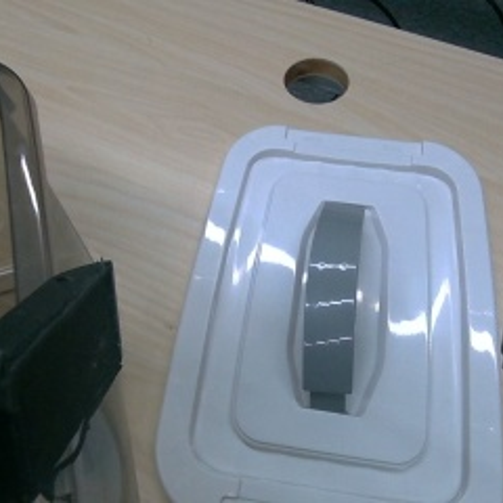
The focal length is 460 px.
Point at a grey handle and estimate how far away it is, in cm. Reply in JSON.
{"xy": [342, 304], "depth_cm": 21.7}
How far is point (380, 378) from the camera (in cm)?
23.5
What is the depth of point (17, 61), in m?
0.36
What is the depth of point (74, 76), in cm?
35.6
